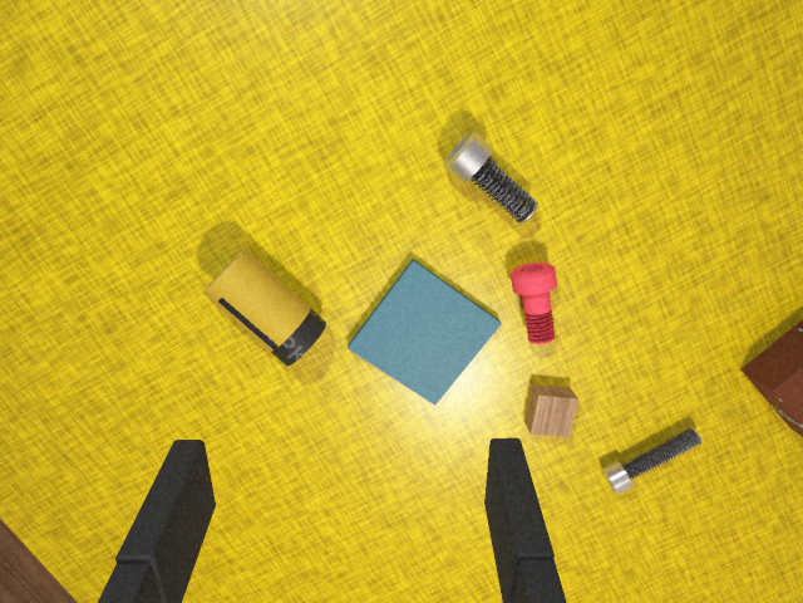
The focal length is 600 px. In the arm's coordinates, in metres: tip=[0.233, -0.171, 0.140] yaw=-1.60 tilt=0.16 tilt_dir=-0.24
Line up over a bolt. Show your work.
Bolt: at (488, 177)
Where the gripper would land: (362, 256)
Error right in the image ≈ 0.068 m
Error up in the image ≈ 0.046 m
Image right, in the arm's axes = (cos(yaw), sin(yaw)) = (cos(-1.60), sin(-1.60)) = (-0.029, -1.000)
Image up, in the arm's axes = (-sin(yaw), cos(yaw)) = (1.000, -0.029)
Move = error right * image right + error up * image up = 0.068 * (-0.029, -1.000) + 0.046 * (1.000, -0.029) = (0.044, -0.069) m
Target = tip + move = (0.233, -0.171) + (0.044, -0.069) = (0.277, -0.240) m
Length of the move = sqrt(0.044^2 + (-0.069)^2) = 0.082 m
Already lined up (within 0.02 m)? 0.082 >= 0.02, so no
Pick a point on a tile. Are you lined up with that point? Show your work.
Tile: at (423, 332)
Where the gripper would land: (362, 256)
Error right in the image ≈ 0.035 m
Error up in the image ≈ -0.044 m
Image right, in the arm's axes = (cos(yaw), sin(yaw)) = (cos(-1.60), sin(-1.60)) = (-0.029, -1.000)
Image up, in the arm's axes = (-sin(yaw), cos(yaw)) = (1.000, -0.029)
Move = error right * image right + error up * image up = 0.035 * (-0.029, -1.000) + (-0.044) * (1.000, -0.029) = (-0.045, -0.034) m
Target = tip + move = (0.233, -0.171) + (-0.045, -0.034) = (0.188, -0.205) m
Length of the move = sqrt((-0.045)^2 + (-0.034)^2) = 0.056 m
Lined up (within 0.02 m)? 0.056 >= 0.02, so no
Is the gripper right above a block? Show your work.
Block: at (551, 411)
Where the gripper would land: (362, 256)
Error right in the image ≈ 0.113 m
Error up in the image ≈ -0.093 m
Image right, in the arm's axes = (cos(yaw), sin(yaw)) = (cos(-1.60), sin(-1.60)) = (-0.029, -1.000)
Image up, in the arm's axes = (-sin(yaw), cos(yaw)) = (1.000, -0.029)
Move = error right * image right + error up * image up = 0.113 * (-0.029, -1.000) + (-0.093) * (1.000, -0.029) = (-0.096, -0.110) m
Target = tip + move = (0.233, -0.171) + (-0.096, -0.110) = (0.137, -0.281) m
Length of the move = sqrt((-0.096)^2 + (-0.110)^2) = 0.146 m
Lined up (within 0.02 m)? 0.146 >= 0.02, so no
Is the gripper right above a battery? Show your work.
Battery: at (266, 308)
Where the gripper would land: (362, 256)
Error right in the image ≈ -0.049 m
Error up in the image ≈ -0.020 m
Image right, in the arm's axes = (cos(yaw), sin(yaw)) = (cos(-1.60), sin(-1.60)) = (-0.029, -1.000)
Image up, in the arm's axes = (-sin(yaw), cos(yaw)) = (1.000, -0.029)
Move = error right * image right + error up * image up = -0.049 * (-0.029, -1.000) + (-0.020) * (1.000, -0.029) = (-0.019, 0.050) m
Target = tip + move = (0.233, -0.171) + (-0.019, 0.050) = (0.214, -0.121) m
Length of the move = sqrt((-0.019)^2 + 0.050^2) = 0.053 m
Lined up (within 0.02 m)? 0.053 >= 0.02, so no
